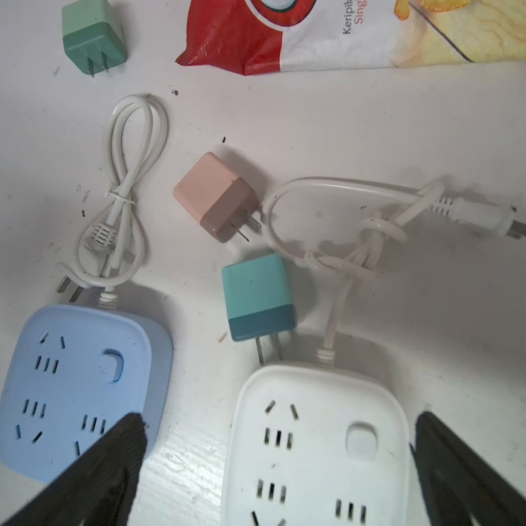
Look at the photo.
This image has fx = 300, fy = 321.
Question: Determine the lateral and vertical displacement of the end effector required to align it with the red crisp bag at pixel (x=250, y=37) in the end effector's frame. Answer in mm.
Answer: left 18, then up 125

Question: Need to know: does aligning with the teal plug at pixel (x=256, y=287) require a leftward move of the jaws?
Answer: Yes.

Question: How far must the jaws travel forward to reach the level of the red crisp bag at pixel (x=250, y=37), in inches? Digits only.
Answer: 7.7

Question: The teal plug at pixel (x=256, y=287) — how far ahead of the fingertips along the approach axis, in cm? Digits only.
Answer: 9.6

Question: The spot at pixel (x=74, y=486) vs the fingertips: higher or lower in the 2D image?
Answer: Lower.

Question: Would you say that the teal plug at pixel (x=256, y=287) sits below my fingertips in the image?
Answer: No.

